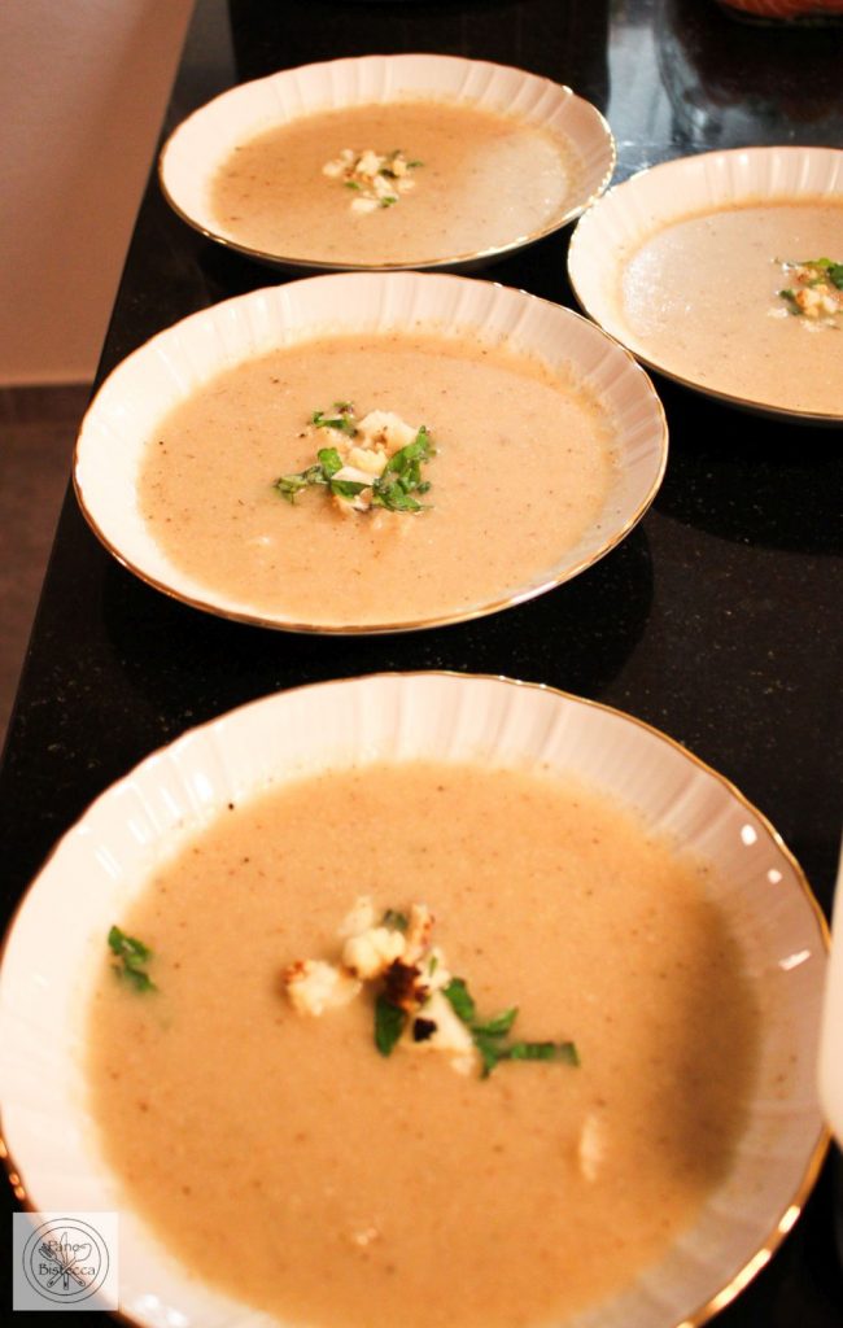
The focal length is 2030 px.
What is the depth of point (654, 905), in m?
0.639
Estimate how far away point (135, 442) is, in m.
0.816
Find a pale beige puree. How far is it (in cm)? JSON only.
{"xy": [379, 560], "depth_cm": 75.5}
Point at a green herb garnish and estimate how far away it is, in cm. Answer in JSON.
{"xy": [379, 488], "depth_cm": 78.0}
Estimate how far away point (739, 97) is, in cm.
107.0
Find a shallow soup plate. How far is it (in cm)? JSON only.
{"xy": [378, 320], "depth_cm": 87.7}
